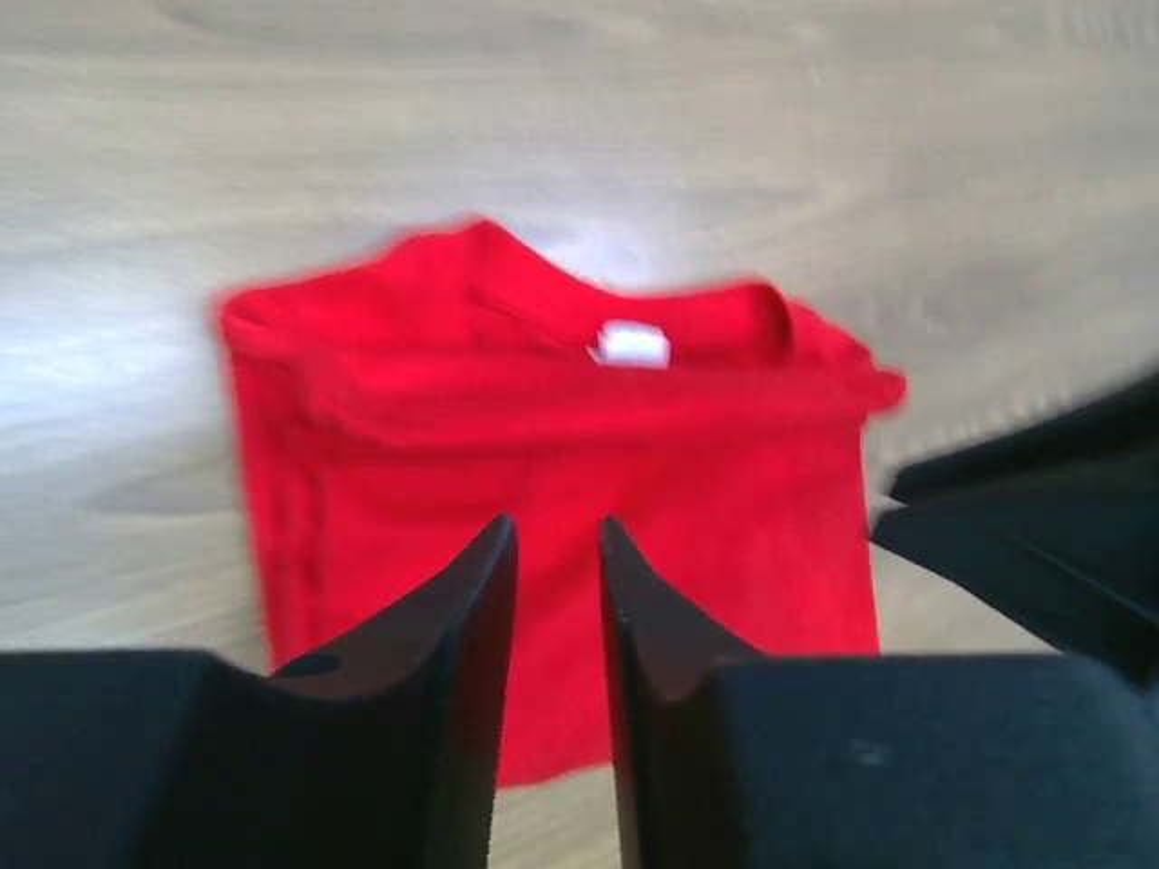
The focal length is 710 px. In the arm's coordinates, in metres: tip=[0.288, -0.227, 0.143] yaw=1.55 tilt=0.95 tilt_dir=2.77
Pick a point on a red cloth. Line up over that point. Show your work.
Red cloth: at (424, 393)
Where the gripper would land: (429, 493)
Gap right in the picture ≈ -0.003 m
Gap up in the picture ≈ 0.035 m
Picture right, in the arm's axes = (cos(yaw), sin(yaw)) = (cos(1.55), sin(1.55)) = (0.021, 1.000)
Picture up, in the arm's axes = (-sin(yaw), cos(yaw)) = (-1.000, 0.021)
Move = gap right · picture right + gap up · picture up = -0.003 · (0.021, 1.000) + 0.035 · (-1.000, 0.021) = (-0.035, -0.002) m
New position = tip + move = (0.288, -0.227) + (-0.035, -0.002) = (0.253, -0.229) m
Distance to move = √((-0.035)² + (-0.002)²) = 0.035 m
Lined up already (within 0.02 m)? 0.035 ≥ 0.02, so no
